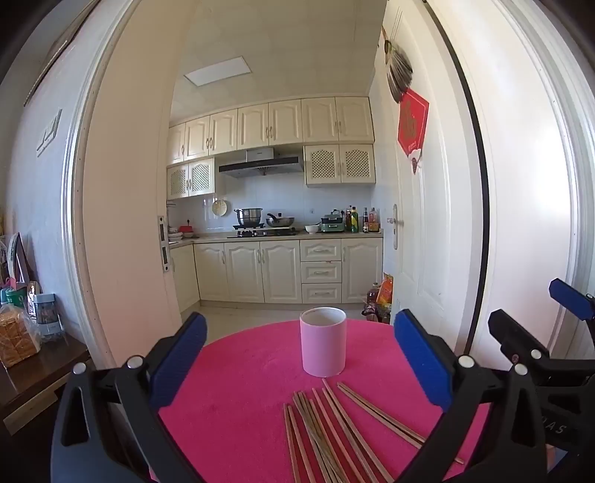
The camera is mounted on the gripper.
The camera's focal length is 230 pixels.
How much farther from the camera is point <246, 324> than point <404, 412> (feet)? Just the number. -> 6.1
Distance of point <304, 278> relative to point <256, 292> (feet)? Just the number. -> 1.8
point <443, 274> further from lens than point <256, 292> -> no
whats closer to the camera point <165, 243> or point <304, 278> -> point <165, 243>
